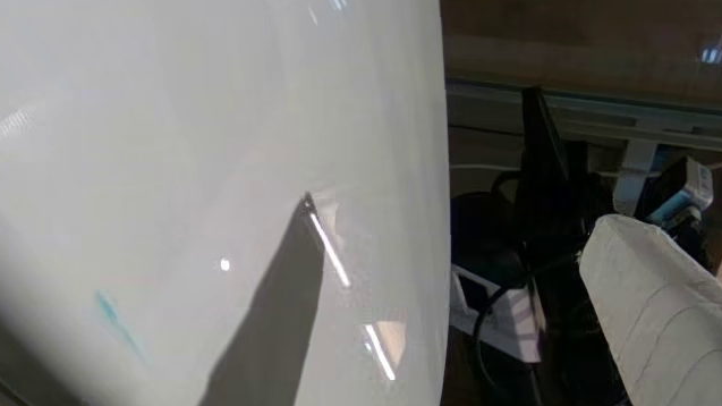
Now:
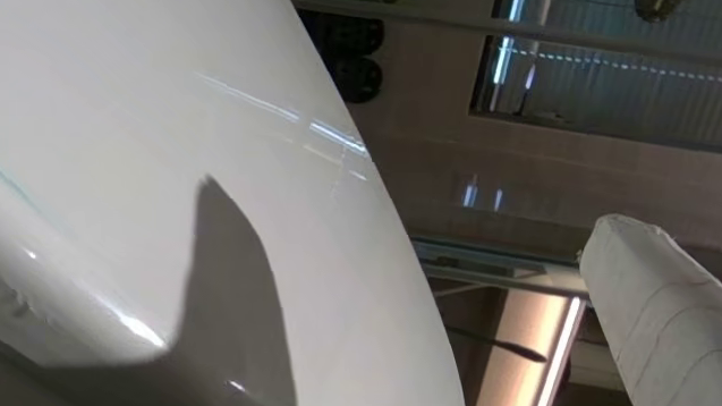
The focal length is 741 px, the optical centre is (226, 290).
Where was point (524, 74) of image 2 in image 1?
out of view
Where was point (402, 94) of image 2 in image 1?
out of view
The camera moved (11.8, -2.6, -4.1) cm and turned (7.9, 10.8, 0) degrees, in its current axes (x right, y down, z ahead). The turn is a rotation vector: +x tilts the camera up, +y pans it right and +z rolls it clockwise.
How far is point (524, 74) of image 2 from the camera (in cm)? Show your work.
In image 1: out of view, so can't triangulate
Estimated depth ≈ 164.5 cm
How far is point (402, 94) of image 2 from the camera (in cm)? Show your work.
In image 1: out of view, so can't triangulate
Estimated depth ≈ 170.7 cm
